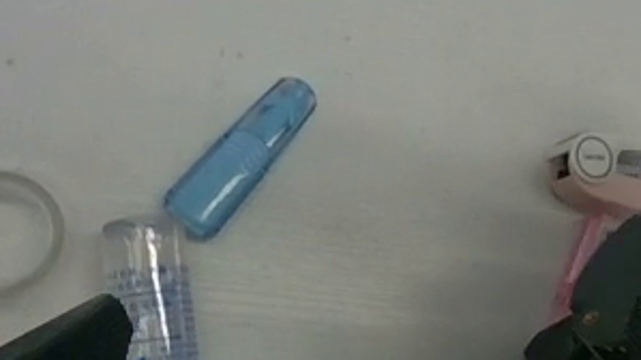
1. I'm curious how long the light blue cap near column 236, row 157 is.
It measures roughly 8.5 cm.
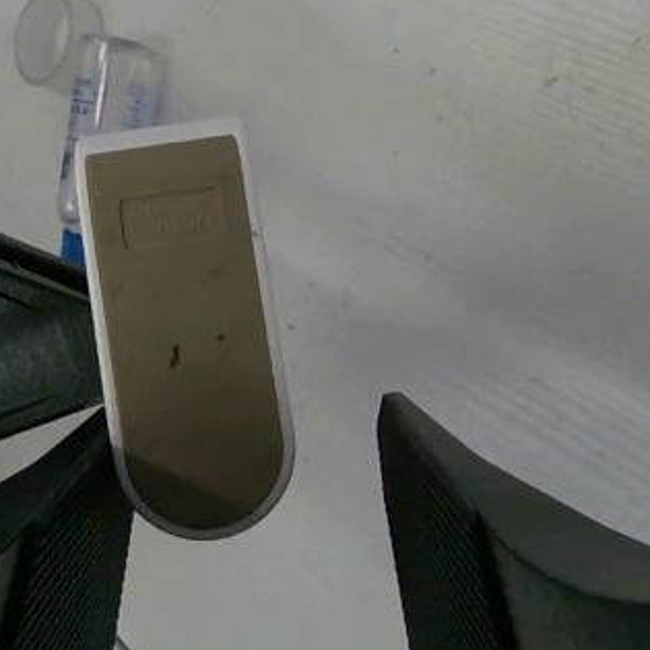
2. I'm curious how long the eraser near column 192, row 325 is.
It measures roughly 6.4 cm.
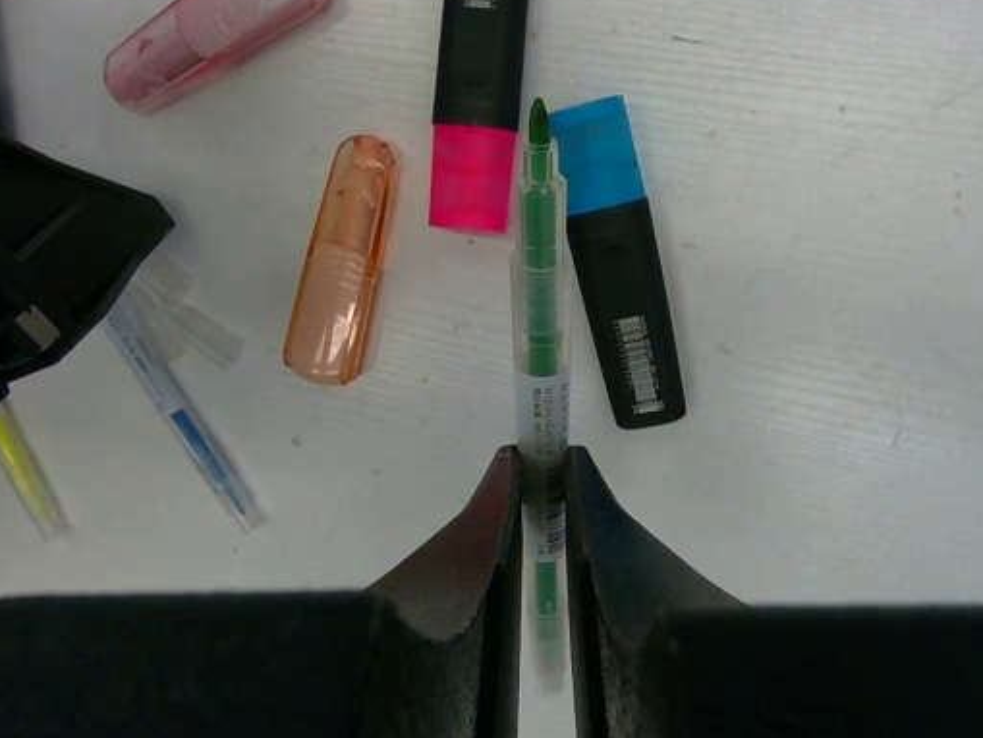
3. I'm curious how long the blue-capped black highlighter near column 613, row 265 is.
It measures roughly 10.4 cm.
